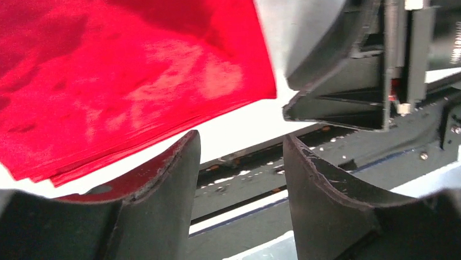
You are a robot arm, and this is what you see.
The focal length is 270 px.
[request] Which way should the end effector shift to line up with the red cloth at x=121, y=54, left or right?
[reply] left
[request] how far do the fingers have to go forward to get to the red cloth
Measure in centimetres.
[reply] 9.1
